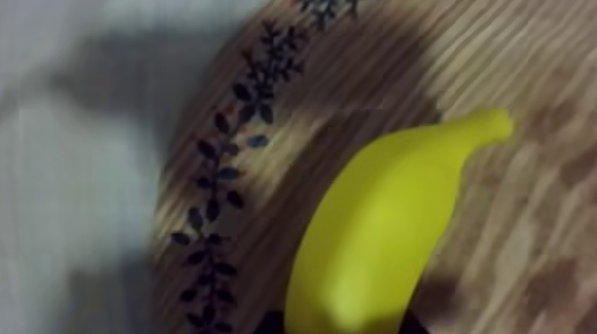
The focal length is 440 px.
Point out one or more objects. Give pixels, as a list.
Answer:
- banana (372, 260)

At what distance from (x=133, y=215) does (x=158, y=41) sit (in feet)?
0.272

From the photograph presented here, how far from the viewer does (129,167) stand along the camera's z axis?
0.653 feet

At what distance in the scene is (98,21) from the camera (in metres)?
0.196

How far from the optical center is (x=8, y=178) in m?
0.205

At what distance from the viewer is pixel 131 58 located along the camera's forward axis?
19.6 cm

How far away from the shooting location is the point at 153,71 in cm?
19.5

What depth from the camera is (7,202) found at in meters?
0.206

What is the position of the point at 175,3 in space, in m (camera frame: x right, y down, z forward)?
(-0.059, -0.078, 0.194)

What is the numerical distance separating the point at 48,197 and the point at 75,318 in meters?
0.066

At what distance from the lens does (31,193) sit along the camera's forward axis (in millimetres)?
205

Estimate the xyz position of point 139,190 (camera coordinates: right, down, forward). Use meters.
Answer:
(-0.076, 0.011, 0.199)

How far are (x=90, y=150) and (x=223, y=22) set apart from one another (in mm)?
90

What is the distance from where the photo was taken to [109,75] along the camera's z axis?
0.197 metres

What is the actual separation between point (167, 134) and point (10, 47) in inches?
4.47
